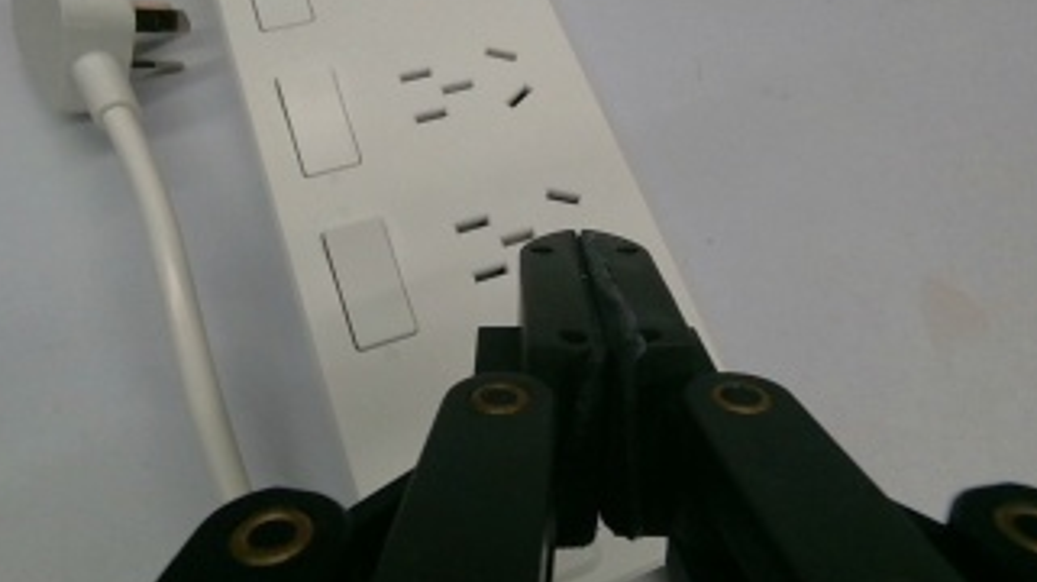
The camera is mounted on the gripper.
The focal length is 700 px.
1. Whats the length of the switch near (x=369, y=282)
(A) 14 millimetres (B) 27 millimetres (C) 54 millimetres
B
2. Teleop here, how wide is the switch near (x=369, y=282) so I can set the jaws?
13 millimetres.
